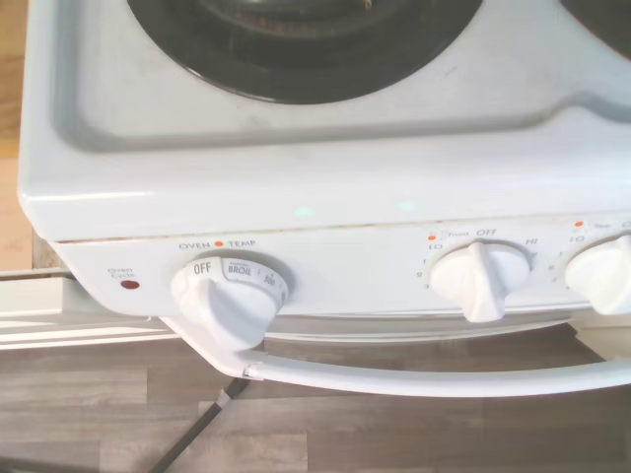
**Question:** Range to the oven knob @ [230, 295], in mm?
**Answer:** 297

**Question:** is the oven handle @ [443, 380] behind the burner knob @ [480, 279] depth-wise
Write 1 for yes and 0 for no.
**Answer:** 1

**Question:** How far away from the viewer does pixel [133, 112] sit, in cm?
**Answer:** 27.6

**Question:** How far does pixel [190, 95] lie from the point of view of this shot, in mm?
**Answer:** 276

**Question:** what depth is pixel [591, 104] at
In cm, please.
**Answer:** 27.3

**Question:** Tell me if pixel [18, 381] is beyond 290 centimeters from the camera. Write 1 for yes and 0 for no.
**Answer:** 0

